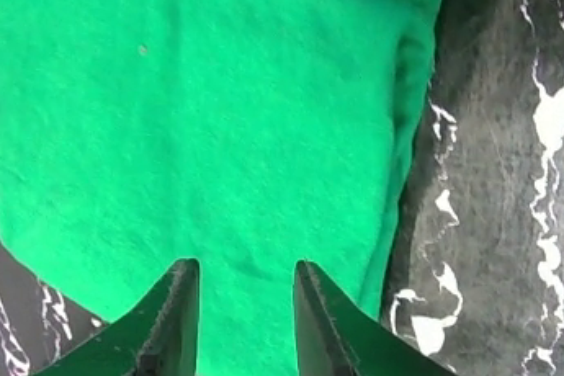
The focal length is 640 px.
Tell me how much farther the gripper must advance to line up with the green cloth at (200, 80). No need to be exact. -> 10 cm
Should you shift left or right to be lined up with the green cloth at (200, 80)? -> Left
